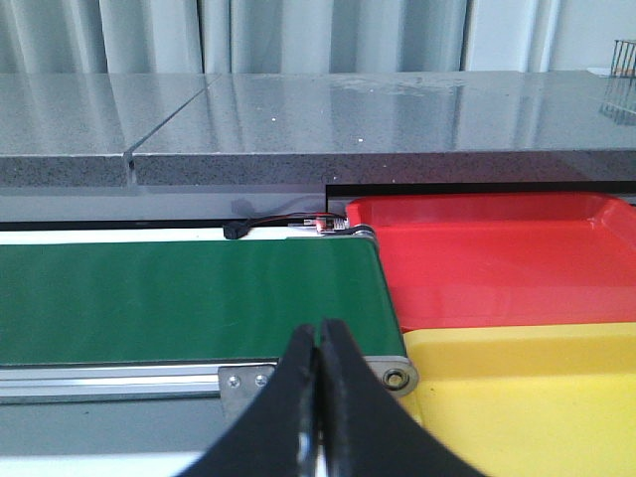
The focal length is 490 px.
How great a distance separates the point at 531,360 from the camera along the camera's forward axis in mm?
357

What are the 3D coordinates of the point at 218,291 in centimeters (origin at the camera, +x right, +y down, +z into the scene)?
(-6.9, 4.6, 34.7)

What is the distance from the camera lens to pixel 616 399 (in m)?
0.339

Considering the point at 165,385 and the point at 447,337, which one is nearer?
the point at 165,385

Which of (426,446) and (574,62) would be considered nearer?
(426,446)

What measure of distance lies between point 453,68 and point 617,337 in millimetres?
937

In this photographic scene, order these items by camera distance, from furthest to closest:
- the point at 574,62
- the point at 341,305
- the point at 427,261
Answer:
the point at 574,62 → the point at 427,261 → the point at 341,305

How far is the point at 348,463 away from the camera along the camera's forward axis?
6.3cm

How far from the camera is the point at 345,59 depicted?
1182 mm

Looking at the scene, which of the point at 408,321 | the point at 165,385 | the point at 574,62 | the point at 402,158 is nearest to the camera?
the point at 165,385

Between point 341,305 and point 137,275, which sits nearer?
point 341,305

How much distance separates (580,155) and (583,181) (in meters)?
0.047

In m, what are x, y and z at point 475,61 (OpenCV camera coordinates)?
(0.372, -0.385, 1.144)

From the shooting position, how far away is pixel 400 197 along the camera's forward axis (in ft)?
1.922

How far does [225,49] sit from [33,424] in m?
0.970

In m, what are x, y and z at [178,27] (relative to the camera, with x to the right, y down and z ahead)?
(-0.300, -0.439, 1.084)

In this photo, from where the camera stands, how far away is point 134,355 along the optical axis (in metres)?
0.287

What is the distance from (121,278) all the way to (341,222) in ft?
0.934

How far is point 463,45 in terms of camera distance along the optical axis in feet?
3.789

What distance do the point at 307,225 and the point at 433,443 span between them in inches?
20.83

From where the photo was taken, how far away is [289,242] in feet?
1.343

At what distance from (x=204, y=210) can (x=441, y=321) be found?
1.045 feet

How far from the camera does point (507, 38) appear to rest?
112.0 cm
